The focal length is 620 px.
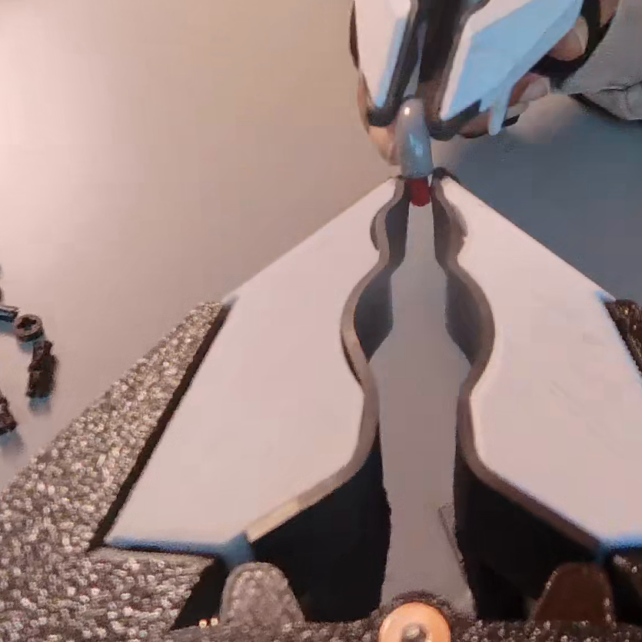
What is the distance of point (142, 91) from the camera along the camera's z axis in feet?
0.87

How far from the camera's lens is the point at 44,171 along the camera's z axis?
23.5 cm

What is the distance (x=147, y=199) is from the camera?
0.24m

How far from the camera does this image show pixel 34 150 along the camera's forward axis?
0.24 meters

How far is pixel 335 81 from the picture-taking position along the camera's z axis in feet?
0.97

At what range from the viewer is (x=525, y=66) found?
0.479ft

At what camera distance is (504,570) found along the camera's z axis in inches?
3.05

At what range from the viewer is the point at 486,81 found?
0.14 metres
